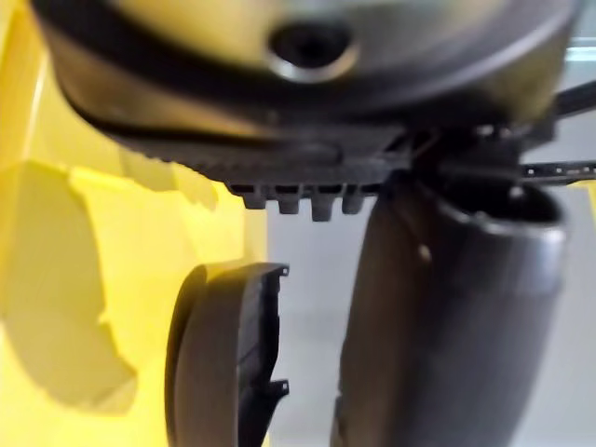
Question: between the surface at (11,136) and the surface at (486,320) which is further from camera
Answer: The surface at (11,136)

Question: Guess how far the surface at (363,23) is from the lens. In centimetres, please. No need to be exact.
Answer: 4 cm

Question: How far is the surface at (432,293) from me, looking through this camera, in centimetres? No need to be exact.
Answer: 5 cm

